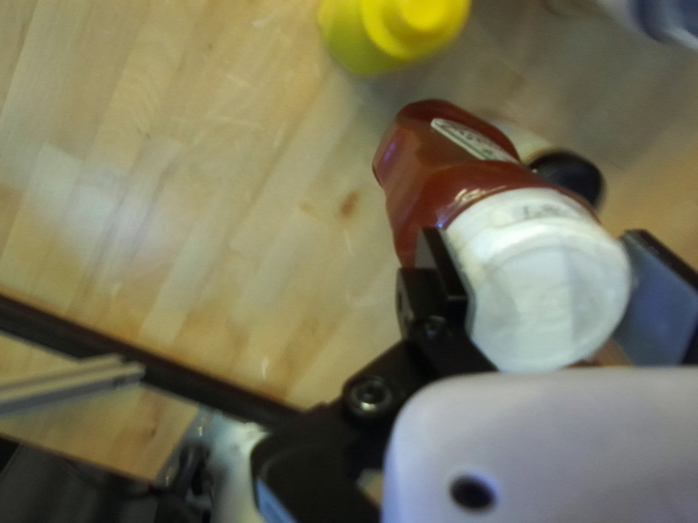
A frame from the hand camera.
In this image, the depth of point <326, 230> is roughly 38.3cm.
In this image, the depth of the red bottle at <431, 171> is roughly 19.2cm.
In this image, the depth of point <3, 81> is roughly 31.1cm.
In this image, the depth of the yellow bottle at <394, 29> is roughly 18.5cm.
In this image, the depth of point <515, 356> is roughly 15.7cm.
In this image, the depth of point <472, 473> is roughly 7.6cm.
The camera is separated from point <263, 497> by 9.7cm.
